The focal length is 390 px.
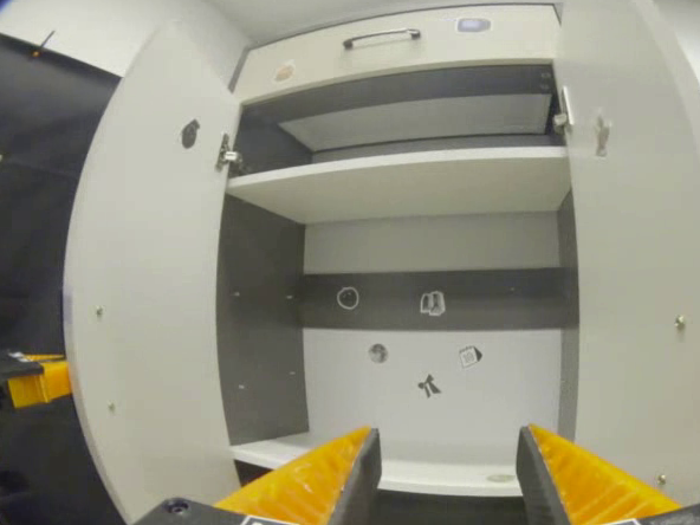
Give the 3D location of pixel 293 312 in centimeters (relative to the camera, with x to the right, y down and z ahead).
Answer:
(-5.1, 4.9, 33.3)

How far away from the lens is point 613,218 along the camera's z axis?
10.8 centimetres

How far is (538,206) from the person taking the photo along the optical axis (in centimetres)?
25.7

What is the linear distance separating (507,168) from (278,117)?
0.576 ft

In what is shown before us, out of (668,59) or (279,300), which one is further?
(279,300)

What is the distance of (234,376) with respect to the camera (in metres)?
0.258

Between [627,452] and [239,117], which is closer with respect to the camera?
[627,452]

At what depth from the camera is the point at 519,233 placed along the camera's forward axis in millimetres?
283

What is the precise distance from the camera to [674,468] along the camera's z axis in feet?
0.167

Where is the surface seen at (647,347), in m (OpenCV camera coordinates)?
(0.080, 0.026, 0.078)

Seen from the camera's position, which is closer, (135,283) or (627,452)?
(627,452)

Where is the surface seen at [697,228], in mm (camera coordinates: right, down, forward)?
(68, -10, 52)

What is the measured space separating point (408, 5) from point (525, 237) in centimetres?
23.1

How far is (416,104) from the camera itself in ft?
0.798

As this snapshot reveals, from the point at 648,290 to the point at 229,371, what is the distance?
25.6cm

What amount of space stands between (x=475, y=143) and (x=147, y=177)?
0.232 m

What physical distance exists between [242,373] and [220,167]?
0.165m

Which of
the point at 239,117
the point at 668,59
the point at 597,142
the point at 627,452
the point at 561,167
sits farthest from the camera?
the point at 239,117

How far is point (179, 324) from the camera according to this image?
216mm

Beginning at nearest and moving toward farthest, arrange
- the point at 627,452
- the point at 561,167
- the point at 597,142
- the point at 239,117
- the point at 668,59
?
the point at 668,59 < the point at 627,452 < the point at 597,142 < the point at 561,167 < the point at 239,117

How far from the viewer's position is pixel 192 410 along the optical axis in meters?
0.214

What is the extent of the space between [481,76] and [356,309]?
0.233m

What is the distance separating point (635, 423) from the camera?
79 millimetres
